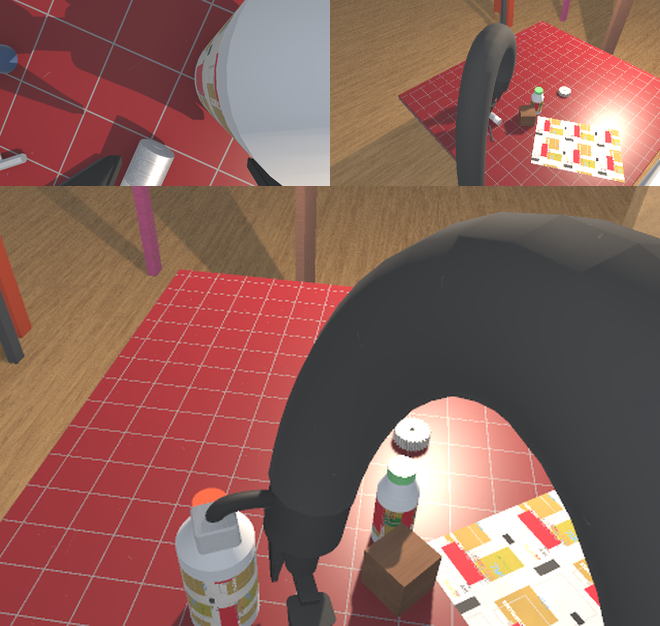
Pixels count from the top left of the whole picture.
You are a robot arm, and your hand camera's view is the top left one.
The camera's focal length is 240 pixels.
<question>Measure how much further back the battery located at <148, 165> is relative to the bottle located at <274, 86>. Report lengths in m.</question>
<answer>It's 0.103 metres farther away.</answer>
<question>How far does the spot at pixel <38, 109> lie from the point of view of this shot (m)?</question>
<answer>About 0.179 metres.</answer>
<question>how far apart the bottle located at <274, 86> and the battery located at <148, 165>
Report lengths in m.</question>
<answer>Estimated: 0.117 metres.</answer>
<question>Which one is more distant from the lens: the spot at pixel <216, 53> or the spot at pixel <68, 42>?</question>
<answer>The spot at pixel <68, 42> is more distant.</answer>
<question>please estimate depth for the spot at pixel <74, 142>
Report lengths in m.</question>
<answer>Approximately 0.179 metres.</answer>
